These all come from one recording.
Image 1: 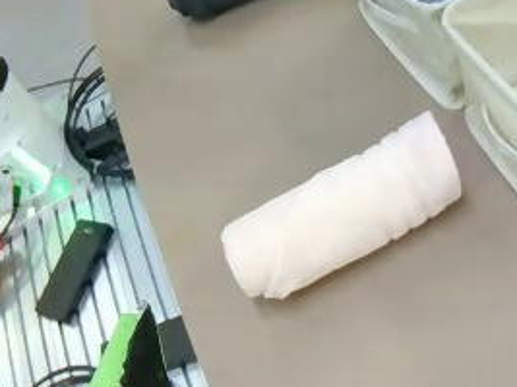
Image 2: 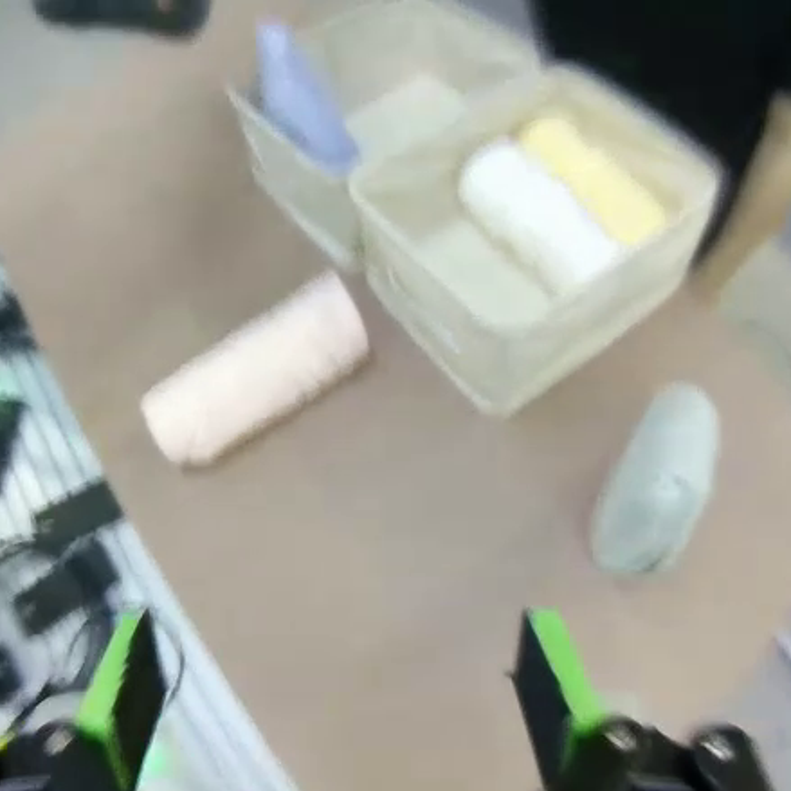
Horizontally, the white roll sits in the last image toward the left.
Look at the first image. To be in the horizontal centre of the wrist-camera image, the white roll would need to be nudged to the left.
